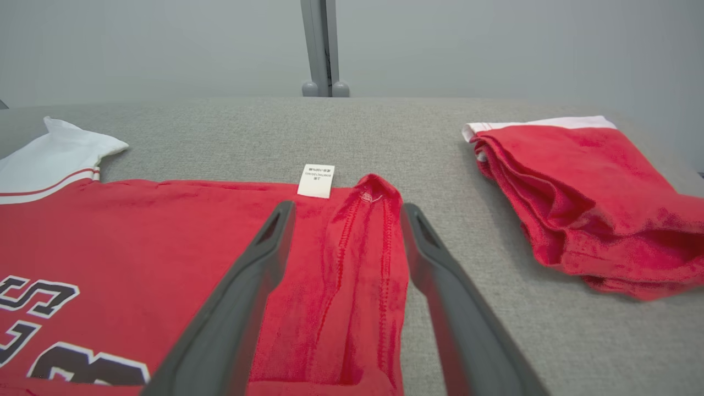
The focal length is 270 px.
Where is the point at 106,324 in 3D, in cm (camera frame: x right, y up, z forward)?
(-14.5, -7.7, 15.1)

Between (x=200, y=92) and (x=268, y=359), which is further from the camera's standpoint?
(x=200, y=92)

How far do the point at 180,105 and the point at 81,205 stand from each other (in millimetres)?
192

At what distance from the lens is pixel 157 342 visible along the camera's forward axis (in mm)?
145

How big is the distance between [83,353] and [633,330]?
319 millimetres

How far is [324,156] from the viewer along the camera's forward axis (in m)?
0.25

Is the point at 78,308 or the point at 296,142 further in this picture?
the point at 296,142

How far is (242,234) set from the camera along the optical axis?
19.2 centimetres

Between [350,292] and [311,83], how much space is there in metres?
0.56

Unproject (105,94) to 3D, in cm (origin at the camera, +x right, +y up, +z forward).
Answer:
(-64.8, 26.2, 68.1)

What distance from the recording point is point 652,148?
270 mm

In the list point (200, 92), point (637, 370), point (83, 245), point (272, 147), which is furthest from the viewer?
point (200, 92)

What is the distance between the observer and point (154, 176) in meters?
0.24

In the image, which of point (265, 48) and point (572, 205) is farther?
point (265, 48)

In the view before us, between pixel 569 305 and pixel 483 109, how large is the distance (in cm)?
23.4

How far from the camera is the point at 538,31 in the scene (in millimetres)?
491

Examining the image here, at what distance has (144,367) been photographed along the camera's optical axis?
5.44 inches

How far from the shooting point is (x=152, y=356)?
0.463 ft

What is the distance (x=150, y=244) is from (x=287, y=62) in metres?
0.51

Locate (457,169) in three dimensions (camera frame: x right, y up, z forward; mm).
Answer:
(93, 22, 236)

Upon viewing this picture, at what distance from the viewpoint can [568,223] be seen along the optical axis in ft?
0.49

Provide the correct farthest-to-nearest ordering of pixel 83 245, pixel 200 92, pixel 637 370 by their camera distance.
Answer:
1. pixel 200 92
2. pixel 83 245
3. pixel 637 370

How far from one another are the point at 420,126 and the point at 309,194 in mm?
150
